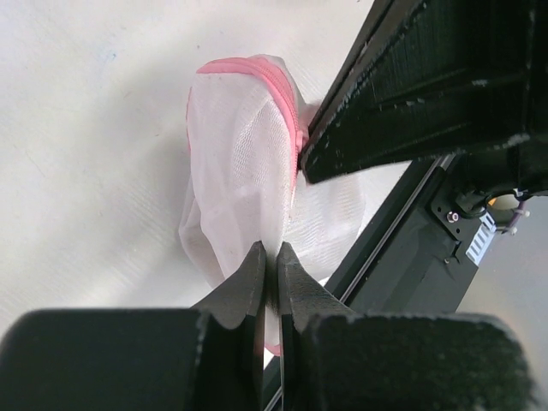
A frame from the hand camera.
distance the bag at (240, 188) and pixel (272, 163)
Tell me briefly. approx 0.021 m
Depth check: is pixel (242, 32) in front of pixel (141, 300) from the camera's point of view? nope
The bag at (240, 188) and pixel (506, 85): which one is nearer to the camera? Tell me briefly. Should be pixel (506, 85).
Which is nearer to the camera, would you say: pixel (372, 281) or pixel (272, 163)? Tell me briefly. Pixel (272, 163) is the nearer one.
